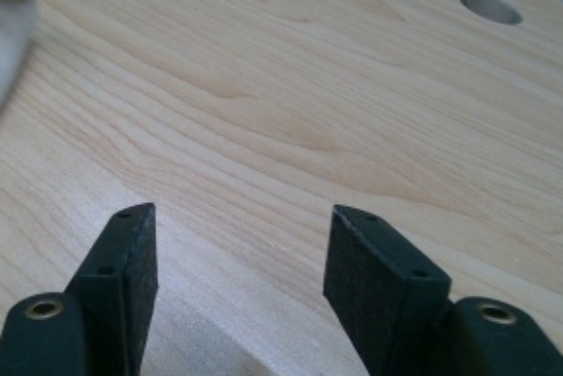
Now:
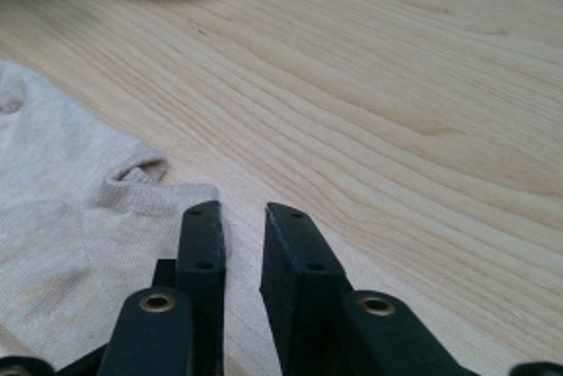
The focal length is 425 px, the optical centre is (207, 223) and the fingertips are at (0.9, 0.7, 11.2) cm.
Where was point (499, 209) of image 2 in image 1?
[273, 159]
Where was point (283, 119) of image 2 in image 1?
[87, 79]
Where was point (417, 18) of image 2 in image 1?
[234, 2]
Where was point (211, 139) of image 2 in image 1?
[8, 94]
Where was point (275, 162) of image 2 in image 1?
[70, 116]
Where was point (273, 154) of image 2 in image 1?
[70, 109]
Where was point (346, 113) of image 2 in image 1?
[151, 76]
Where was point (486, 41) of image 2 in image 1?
[289, 26]
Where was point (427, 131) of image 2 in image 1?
[223, 94]
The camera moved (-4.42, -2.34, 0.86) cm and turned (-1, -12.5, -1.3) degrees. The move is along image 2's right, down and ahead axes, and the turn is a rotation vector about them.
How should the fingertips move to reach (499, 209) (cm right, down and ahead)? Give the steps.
Match in image 1: (273, 159)
Lens distortion: small
Without the rotation = (273, 159) rotated by (1, 12.5, 1.3) degrees = (375, 150)
Shift in x = 375 − 499 = -124 px
Pixels from centre = 375 − 207 = 168 px
Depth = (focal length × move right − pixels from centre × move ahead) ÷ shift = (425 × (-4.42) − 168 × 0.86) ÷ (-124) = (-1878.5 − 144.48) ÷ (-124) = -2022.98 ÷ (-124) = 16.3 cm
Right of the camera = (x − centre x) × depth ÷ focal length = (499 − 207) × 16.3 ÷ 425 = 11.2 cm
Down from the camera = (y − centre y) × depth ÷ focal length = (209 − 223) × 16.3 ÷ 425 = -0.5 cm
Offset = (right, down, depth) − fingertips = (11.2, -0.5, 16.3) − (0.9, 0.7, 11.2) = (10.3, -1.2, 5.1) cm
Would the fingertips close on that exact spot? no
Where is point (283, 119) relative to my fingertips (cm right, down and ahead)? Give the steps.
Match in image 1: (87, 79)
Lens distortion: small
Without the rotation = (87, 79) rotated by (1, 12.5, 1.3) degrees = (186, 74)
Shift in x = 186 − 283 = -97 px
Pixels from centre = 186 − 207 = -21 px
Depth = (focal length × move right − pixels from centre × move ahead) ÷ shift = (425 × (-4.42) − (-21) × 0.86) ÷ (-97) = (-1878.5 − (-18.06)) ÷ (-97) = -1860.44 ÷ (-97) = 19.2 cm
Right of the camera = (x − centre x) × depth ÷ focal length = (283 − 207) × 19.2 ÷ 425 = 3.4 cm
Down from the camera = (y − centre y) × depth ÷ focal length = (119 − 223) × 19.2 ÷ 425 = -4.7 cm
Offset = (right, down, depth) − fingertips = (3.4, -4.7, 19.2) − (0.9, 0.7, 11.2) = (2.5, -5.4, 8.0) cm
Would the fingertips close on that exact spot? no
